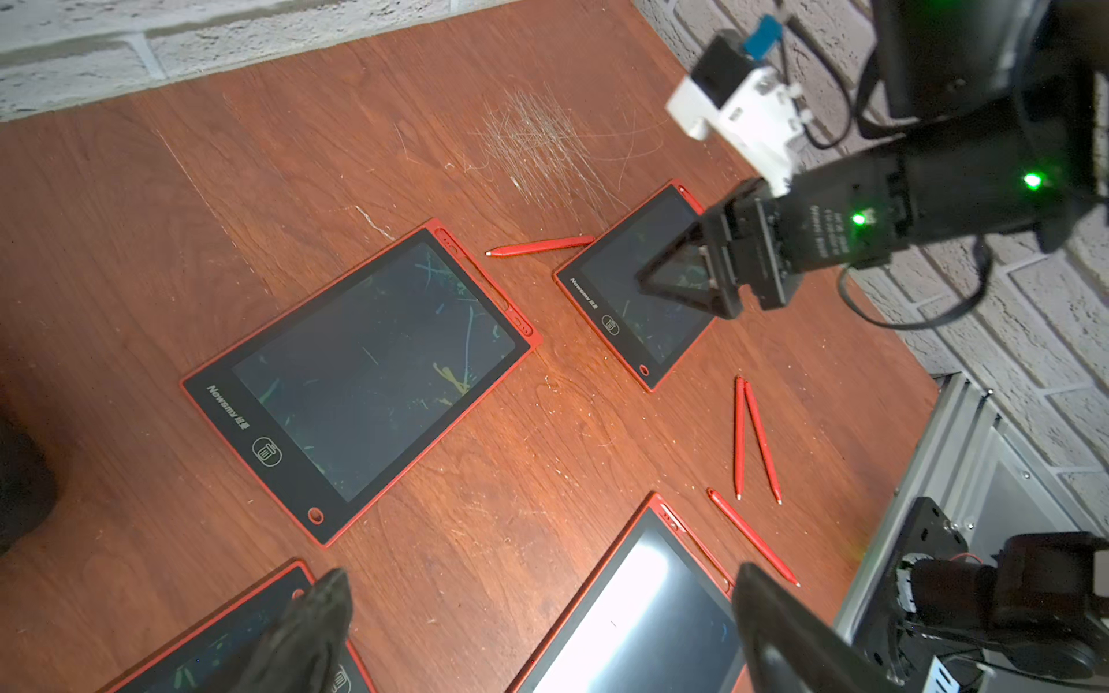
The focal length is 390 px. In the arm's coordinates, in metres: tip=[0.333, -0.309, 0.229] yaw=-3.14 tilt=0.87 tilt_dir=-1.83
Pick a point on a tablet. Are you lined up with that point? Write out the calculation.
Tablet: pixel (341, 391)
Where the gripper would land, going straight down: (462, 534)
Gap right in the picture: about -0.096 m
Gap up in the picture: about 0.092 m
Picture right, in the arm's axes = (cos(yaw), sin(yaw)) = (cos(-3.14), sin(-3.14)) = (-1.000, -0.002)
Picture up, in the arm's axes = (-sin(yaw), cos(yaw)) = (0.002, -1.000)
Move = gap right * picture right + gap up * picture up = -0.096 * (-1.000, -0.002) + 0.092 * (0.002, -1.000) = (0.096, -0.092) m
Goal = tip + move = (0.333, -0.309) + (0.096, -0.092) = (0.429, -0.401) m
Distance to move = sqrt(0.096^2 + (-0.092)^2) = 0.133 m
Lined up (within 0.02 m)? 0.133 >= 0.02, so no
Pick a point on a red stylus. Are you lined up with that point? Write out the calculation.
Red stylus: pixel (714, 496)
Where the gripper would land, going straight down: (462, 534)
Gap right in the picture: about 0.223 m
Gap up in the picture: about 0.026 m
Picture right, in the arm's axes = (cos(yaw), sin(yaw)) = (cos(-3.14), sin(-3.14)) = (-1.000, -0.002)
Picture up, in the arm's axes = (-sin(yaw), cos(yaw)) = (0.002, -1.000)
Move = gap right * picture right + gap up * picture up = 0.223 * (-1.000, -0.002) + 0.026 * (0.002, -1.000) = (-0.223, -0.026) m
Goal = tip + move = (0.333, -0.309) + (-0.223, -0.026) = (0.110, -0.335) m
Distance to move = sqrt((-0.223)^2 + (-0.026)^2) = 0.225 m
Lined up (within 0.02 m)? 0.225 >= 0.02, so no
